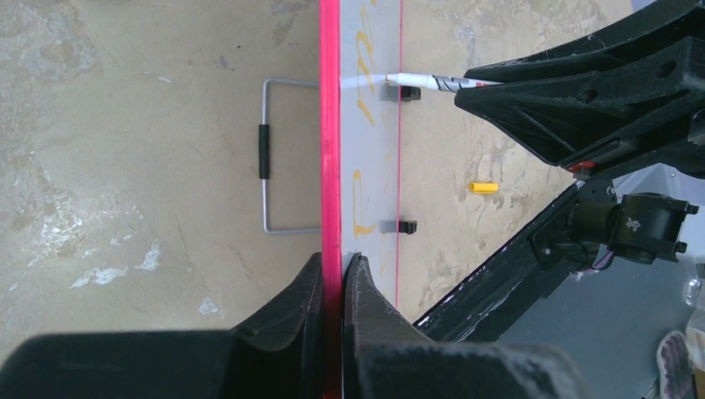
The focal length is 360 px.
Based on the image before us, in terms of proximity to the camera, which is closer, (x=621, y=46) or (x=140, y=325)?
(x=621, y=46)

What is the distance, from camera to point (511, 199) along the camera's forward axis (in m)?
0.510

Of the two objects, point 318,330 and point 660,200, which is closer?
point 318,330

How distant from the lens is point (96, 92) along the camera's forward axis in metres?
0.289

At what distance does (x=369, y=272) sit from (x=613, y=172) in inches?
7.09

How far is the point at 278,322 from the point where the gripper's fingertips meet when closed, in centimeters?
7.0

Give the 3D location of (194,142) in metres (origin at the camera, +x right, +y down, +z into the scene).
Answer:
(-0.149, -0.055, 0.324)

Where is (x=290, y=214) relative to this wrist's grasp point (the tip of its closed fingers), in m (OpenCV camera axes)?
(-0.062, -0.012, 0.222)

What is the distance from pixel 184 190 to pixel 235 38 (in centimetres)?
14.8

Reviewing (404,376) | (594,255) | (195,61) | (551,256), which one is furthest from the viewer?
(594,255)

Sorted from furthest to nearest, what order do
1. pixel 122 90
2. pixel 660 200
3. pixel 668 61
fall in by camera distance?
pixel 660 200, pixel 122 90, pixel 668 61

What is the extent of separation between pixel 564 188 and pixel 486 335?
25.8cm

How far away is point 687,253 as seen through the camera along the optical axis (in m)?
0.417

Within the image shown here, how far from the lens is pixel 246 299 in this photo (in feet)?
1.185

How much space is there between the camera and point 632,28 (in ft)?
0.585

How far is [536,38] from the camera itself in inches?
19.45

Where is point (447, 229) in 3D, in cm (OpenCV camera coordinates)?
(11.7, 3.5, 46.5)

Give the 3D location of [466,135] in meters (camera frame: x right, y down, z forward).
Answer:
(0.140, -0.087, 0.460)

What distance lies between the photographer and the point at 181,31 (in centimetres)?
31.0

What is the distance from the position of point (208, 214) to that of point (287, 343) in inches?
12.02

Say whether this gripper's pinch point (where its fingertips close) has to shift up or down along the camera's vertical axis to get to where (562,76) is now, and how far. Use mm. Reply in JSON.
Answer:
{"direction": "up", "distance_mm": 97}

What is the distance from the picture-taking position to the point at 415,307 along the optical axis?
1.501ft

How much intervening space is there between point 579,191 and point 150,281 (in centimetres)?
60.1

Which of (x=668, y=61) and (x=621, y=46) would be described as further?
(x=621, y=46)

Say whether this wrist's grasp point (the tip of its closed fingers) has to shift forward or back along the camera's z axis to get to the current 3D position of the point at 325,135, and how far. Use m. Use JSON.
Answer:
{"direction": "back", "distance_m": 0.041}

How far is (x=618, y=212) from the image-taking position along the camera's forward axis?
0.484m

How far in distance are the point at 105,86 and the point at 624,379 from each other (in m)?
0.947
